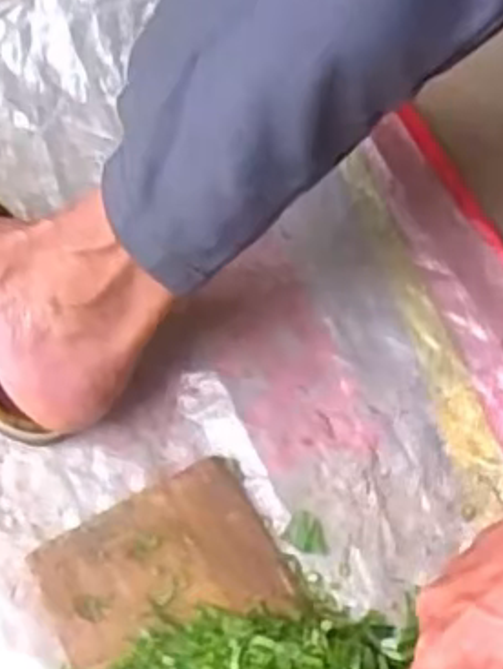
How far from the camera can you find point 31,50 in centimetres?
71.8

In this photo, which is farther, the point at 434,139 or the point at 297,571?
the point at 434,139

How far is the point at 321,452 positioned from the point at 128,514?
12.0 centimetres

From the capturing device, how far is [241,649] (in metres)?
0.55

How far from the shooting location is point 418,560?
2.025 ft

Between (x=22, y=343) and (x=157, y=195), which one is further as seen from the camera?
(x=22, y=343)

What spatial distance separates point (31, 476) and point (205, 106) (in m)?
0.27

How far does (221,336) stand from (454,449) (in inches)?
6.26

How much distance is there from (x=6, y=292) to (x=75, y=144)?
16.9 centimetres

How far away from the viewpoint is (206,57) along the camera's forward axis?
1.569 ft

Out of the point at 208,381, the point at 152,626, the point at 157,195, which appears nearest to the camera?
the point at 157,195

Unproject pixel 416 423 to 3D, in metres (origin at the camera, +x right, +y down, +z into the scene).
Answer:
(0.100, 0.054, 0.649)

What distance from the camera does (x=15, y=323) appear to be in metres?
0.58

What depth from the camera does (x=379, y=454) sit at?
639mm

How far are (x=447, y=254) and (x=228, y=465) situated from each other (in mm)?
199

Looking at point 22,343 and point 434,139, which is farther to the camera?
point 434,139

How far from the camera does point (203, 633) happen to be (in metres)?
0.57

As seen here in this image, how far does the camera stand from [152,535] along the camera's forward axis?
0.60m

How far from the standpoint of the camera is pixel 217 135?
1.617ft

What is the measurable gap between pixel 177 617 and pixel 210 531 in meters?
0.05

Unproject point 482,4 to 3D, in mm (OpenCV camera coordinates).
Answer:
(95, -137, 438)

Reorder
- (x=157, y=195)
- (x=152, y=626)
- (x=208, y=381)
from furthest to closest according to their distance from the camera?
(x=208, y=381) > (x=152, y=626) > (x=157, y=195)

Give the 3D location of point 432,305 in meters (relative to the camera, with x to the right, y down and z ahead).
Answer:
(0.115, -0.019, 0.676)
